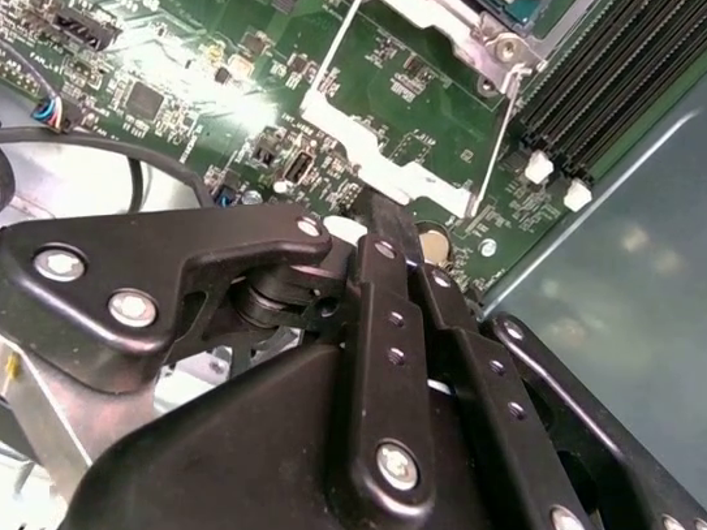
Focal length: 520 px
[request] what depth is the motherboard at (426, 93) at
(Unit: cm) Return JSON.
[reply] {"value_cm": 18.6}
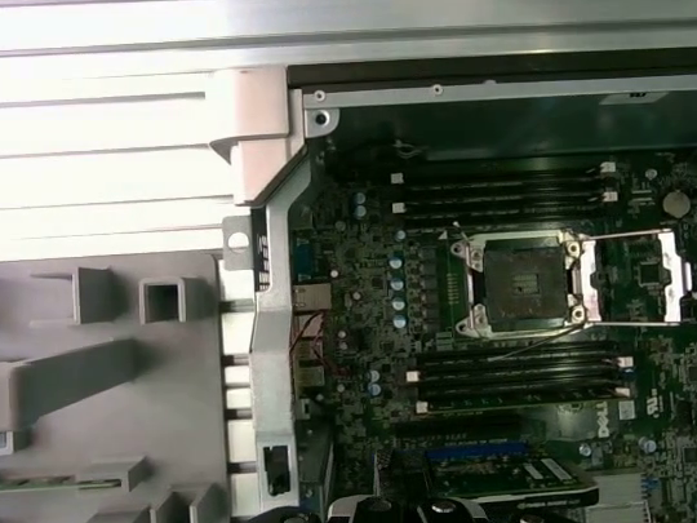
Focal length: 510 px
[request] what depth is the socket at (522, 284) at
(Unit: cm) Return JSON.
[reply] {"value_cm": 35.9}
